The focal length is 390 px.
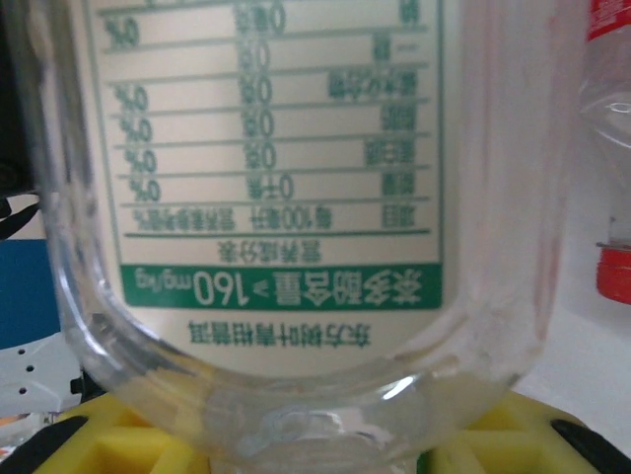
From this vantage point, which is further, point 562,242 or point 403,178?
point 562,242

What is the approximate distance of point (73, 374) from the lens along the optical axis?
349 mm

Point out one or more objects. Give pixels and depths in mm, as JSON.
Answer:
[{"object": "printed bottle", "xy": [296, 197], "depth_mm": 52}, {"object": "red-wrapped bottle", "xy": [611, 59], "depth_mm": 161}, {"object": "counter", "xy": [592, 365], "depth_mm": 167}]

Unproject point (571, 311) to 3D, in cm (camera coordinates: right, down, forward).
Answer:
(11.6, 3.4, 17.3)

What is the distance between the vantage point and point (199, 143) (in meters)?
0.052

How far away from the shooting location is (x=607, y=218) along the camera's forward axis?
0.533 ft

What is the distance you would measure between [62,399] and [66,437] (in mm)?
355

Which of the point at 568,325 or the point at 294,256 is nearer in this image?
the point at 294,256

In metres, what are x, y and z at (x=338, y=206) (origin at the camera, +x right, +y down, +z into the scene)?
(0.003, -0.004, 0.051)

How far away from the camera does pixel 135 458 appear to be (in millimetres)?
60

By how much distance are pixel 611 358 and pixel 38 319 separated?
0.718 m

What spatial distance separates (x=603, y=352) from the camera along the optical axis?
6.46 inches

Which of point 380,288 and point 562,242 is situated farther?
point 562,242

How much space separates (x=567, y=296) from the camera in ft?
0.572

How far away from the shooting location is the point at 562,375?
0.177m

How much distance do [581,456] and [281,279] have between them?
49mm

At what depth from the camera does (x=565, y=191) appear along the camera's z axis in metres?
0.173
